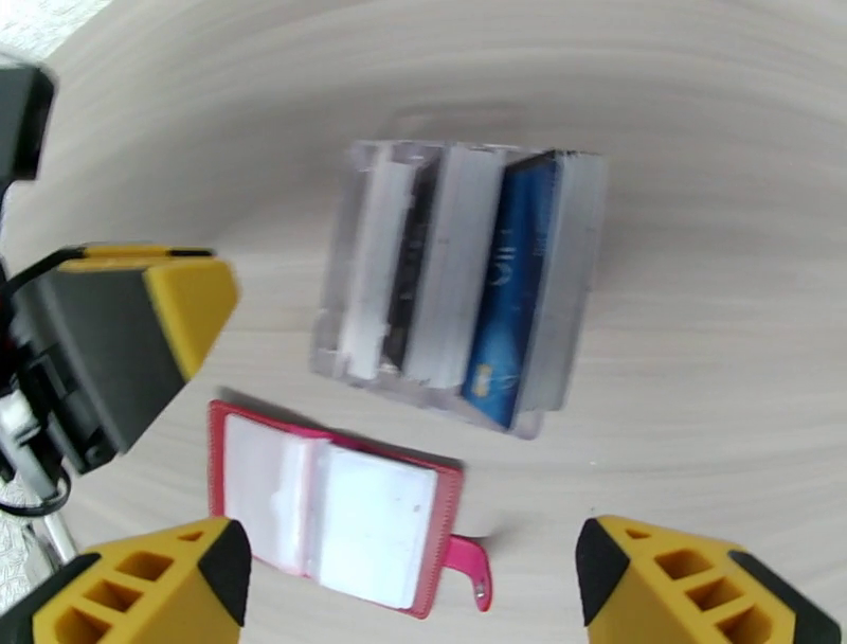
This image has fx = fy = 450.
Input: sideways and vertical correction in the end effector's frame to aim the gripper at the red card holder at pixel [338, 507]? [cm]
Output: Move 4.7 centimeters left and 10.8 centimeters down.
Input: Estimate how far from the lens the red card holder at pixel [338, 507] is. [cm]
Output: Approximately 22.9 centimeters.
